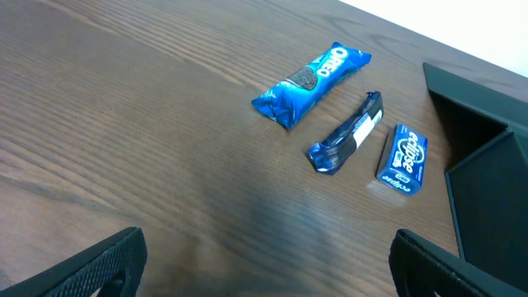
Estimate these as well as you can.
Q: Determine which is closer to the fingertips between the blue Oreo packet @ (289, 100) and the blue Eclipse gum box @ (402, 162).
A: The blue Oreo packet
